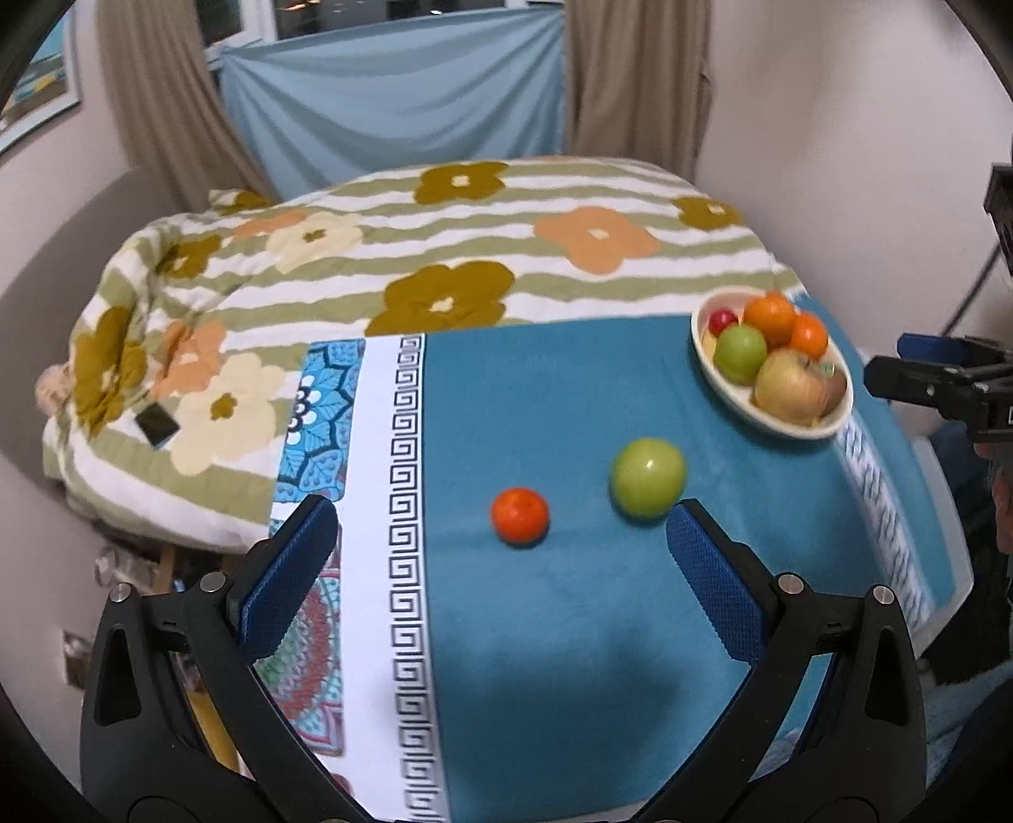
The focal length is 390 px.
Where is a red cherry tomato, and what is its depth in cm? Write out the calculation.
Position in the image: (518, 513)
Endpoints: (490, 517), (549, 517)
Span in the image = 549 − 490 = 59 px
True span ≈ 3.8 cm
Depth = focal length × true span / span in the image = 390 × 3.8 / 59 = 25.1 cm
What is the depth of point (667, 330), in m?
0.392
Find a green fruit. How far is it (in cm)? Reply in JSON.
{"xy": [649, 470], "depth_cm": 24.0}
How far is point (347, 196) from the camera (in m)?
1.016
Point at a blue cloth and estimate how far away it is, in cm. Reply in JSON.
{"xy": [335, 107], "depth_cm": 108.3}
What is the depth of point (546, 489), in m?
0.285
